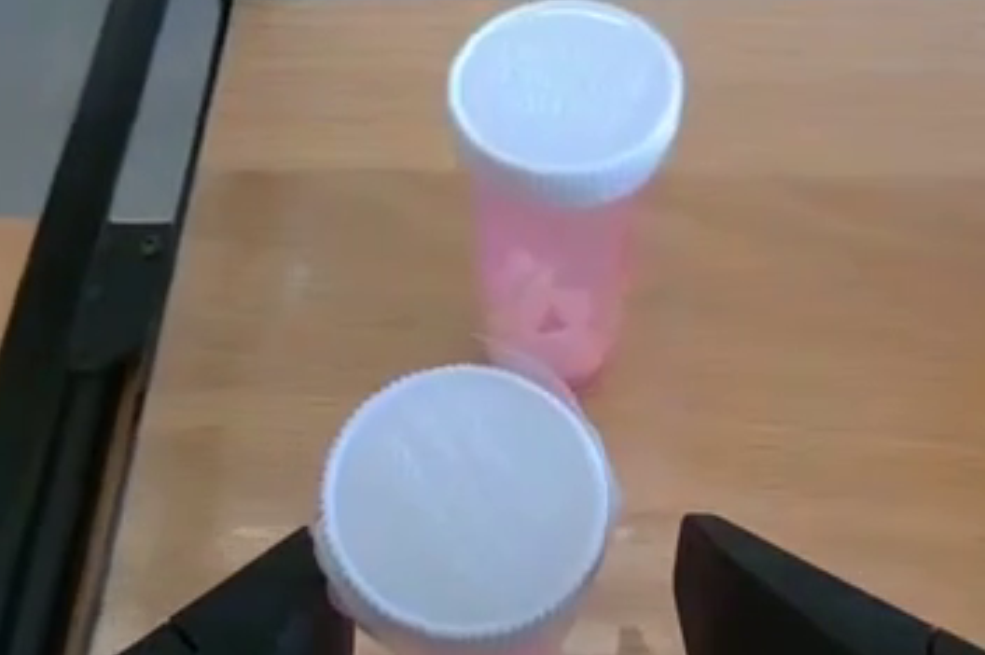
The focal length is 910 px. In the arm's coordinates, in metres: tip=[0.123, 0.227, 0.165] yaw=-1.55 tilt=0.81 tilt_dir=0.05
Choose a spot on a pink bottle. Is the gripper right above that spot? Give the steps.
Pink bottle: pixel (566, 71)
Where the gripper would land: (517, 570)
Offset right in the picture: about 0.007 m
Offset up in the picture: about 0.053 m
Picture right, in the arm's axes = (cos(yaw), sin(yaw)) = (cos(-1.55), sin(-1.55)) = (0.021, -1.000)
Picture up, in the arm's axes = (-sin(yaw), cos(yaw)) = (1.000, 0.021)
Move = offset right * picture right + offset up * picture up = 0.007 * (0.021, -1.000) + 0.053 * (1.000, 0.021) = (0.053, -0.006) m
Goal = tip + move = (0.123, 0.227) + (0.053, -0.006) = (0.176, 0.221) m
Length of the move = sqrt(0.053^2 + (-0.006)^2) = 0.053 m
Lined up (within 0.02 m)? 0.053 >= 0.02, so no
